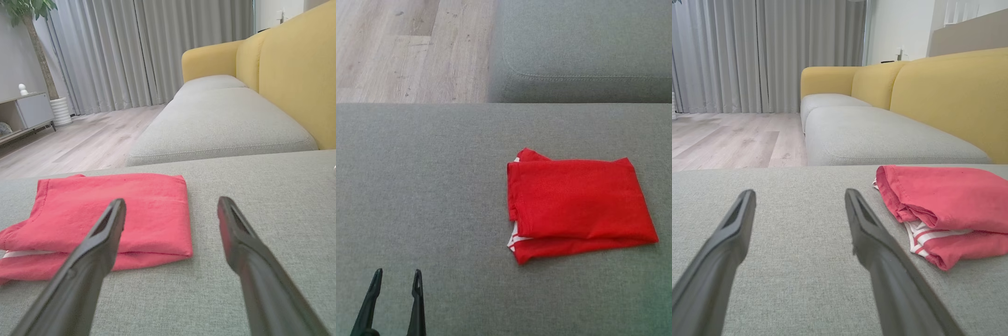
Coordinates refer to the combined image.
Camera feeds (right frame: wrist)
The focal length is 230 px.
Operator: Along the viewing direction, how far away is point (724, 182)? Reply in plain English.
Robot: The camera is separated from point (724, 182) by 37.4 centimeters.
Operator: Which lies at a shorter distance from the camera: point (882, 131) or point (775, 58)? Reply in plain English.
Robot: Point (882, 131) and point (775, 58) differ in depth, and the closer of them is point (882, 131).
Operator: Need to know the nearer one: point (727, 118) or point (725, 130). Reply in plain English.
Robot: For point (727, 118) versus point (725, 130), closer to the camera is point (725, 130).
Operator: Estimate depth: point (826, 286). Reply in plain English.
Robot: Point (826, 286) has a depth from the camera of 19.9 centimeters.
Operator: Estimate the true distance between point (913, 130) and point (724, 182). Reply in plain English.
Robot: The distance of point (913, 130) from point (724, 182) is about 73.8 centimeters.
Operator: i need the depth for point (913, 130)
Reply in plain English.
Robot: Point (913, 130) is at a depth of 91.7 centimeters.
